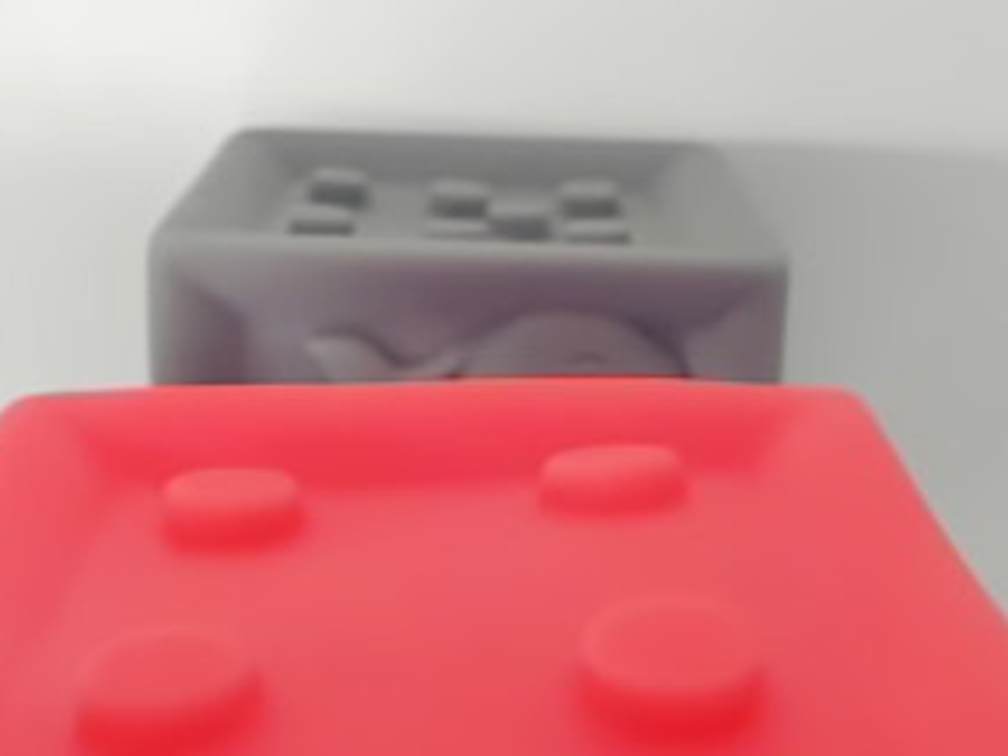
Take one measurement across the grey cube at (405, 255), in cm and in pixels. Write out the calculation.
True span ≈ 5.3 cm
Endpoints: (152, 255), (782, 255)
Span in the image = 782 - 152 = 630 px
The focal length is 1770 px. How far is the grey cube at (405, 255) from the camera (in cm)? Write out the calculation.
Distance = focal length * true span / span in the image = 1770 * 5.3 / 630 = 14.9 cm
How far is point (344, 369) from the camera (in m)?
0.154
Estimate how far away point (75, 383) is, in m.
0.207
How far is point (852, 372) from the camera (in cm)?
20.6
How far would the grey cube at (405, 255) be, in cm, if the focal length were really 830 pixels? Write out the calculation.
Distance = focal length * true span / span in the image = 830 * 5.3 / 630 = 7.0 cm
